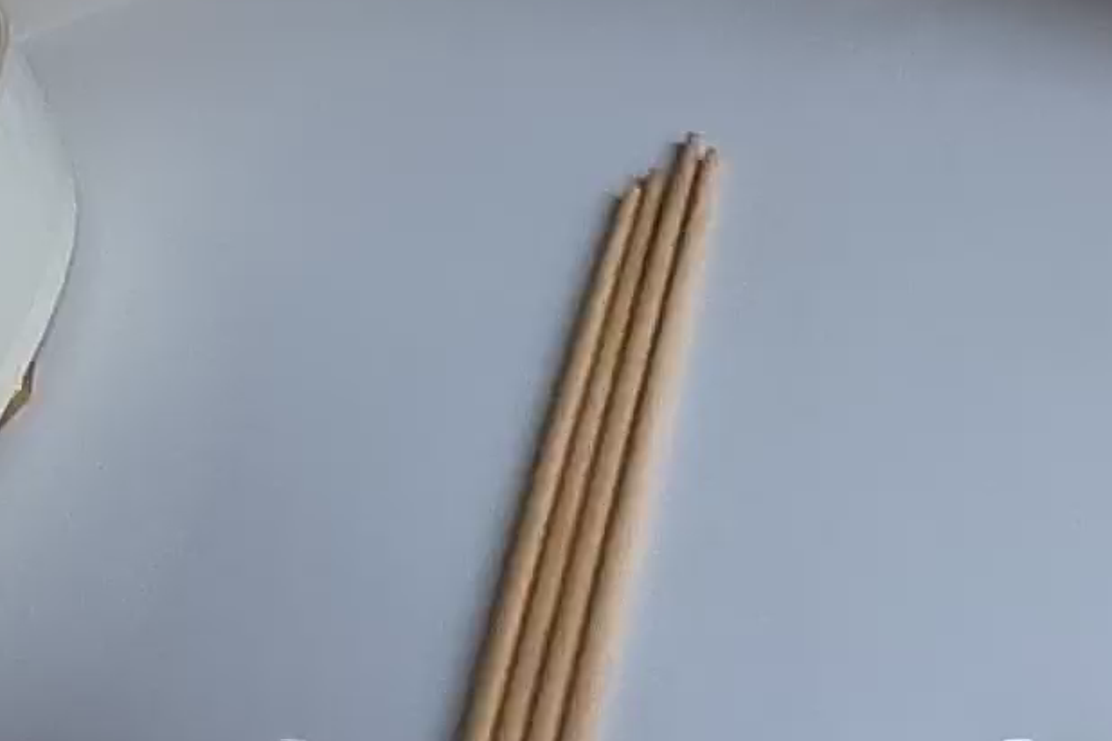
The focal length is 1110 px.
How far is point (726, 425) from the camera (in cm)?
26.3
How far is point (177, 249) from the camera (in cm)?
34.4
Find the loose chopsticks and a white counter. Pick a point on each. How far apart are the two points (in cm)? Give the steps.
Loose chopsticks: at (569, 594), depth: about 24.4 cm
White counter: at (1008, 288), depth: about 26.5 cm
Difference across the image: about 13.1 cm
Depth difference = 26.5 - 24.4 = 2.1 cm
Total distance = sqrt(difference across the image^2 + depth difference^2) = sqrt(13.1^2 + 2.1^2) = 13.3 cm
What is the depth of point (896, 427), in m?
0.253
